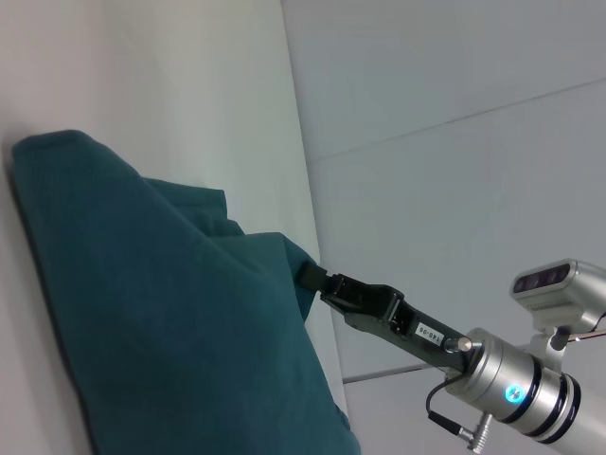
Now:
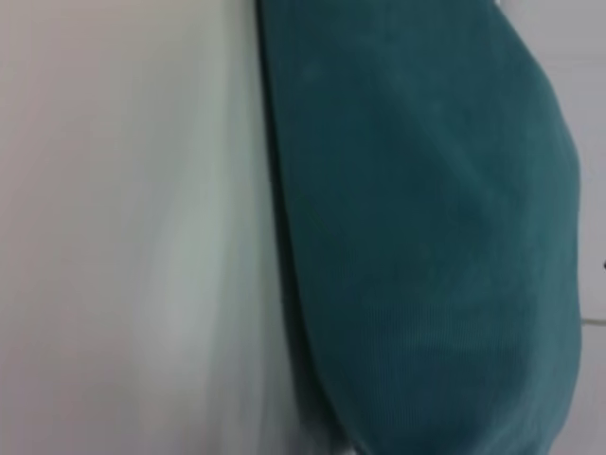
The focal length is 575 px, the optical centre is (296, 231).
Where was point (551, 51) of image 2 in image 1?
[342, 151]
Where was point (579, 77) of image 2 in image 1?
[367, 168]
